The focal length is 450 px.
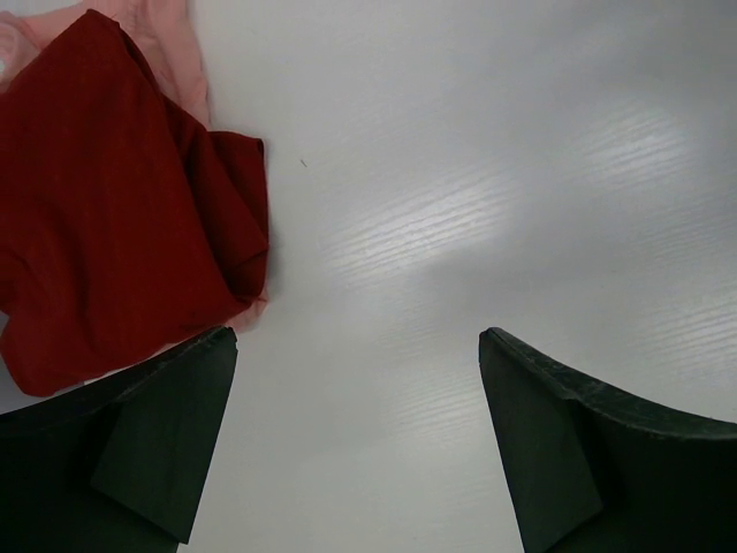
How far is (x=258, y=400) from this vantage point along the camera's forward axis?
0.362 meters

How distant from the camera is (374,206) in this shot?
31.3cm

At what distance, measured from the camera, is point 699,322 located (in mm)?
263

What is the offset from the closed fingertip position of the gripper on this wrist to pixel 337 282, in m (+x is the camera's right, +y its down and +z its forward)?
(-0.019, -0.016, 0.179)

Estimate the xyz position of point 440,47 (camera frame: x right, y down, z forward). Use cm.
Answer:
(4.4, -15.0, 28.6)

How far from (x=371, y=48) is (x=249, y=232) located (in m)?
0.149

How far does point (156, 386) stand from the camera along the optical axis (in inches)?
3.85

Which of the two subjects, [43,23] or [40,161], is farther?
[43,23]

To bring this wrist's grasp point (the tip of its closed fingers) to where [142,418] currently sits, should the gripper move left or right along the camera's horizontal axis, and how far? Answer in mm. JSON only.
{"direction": "left", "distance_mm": 41}

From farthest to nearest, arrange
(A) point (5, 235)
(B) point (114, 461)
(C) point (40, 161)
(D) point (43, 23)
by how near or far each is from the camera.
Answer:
(D) point (43, 23) → (A) point (5, 235) → (C) point (40, 161) → (B) point (114, 461)

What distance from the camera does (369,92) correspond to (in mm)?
303

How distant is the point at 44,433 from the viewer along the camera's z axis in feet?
0.215

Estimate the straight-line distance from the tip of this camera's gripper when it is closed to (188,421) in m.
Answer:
0.057

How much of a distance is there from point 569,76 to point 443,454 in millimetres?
261

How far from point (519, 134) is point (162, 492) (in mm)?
266

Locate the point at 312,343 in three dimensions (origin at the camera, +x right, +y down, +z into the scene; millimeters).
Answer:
(-45, 46, 341)

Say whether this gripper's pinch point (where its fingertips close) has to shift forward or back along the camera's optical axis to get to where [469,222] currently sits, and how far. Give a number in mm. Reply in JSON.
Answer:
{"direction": "forward", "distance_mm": 146}

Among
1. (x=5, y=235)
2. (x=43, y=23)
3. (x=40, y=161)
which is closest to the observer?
(x=40, y=161)

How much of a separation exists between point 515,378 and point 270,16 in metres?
0.315

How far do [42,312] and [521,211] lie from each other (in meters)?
0.348

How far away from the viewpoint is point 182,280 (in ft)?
0.978

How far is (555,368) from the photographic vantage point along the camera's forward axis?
0.102m

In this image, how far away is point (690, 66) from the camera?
0.249 meters

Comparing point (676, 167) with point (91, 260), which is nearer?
point (676, 167)

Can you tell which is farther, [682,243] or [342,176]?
[342,176]

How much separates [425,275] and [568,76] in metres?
0.149

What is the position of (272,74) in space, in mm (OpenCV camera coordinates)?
(-71, -150, 322)
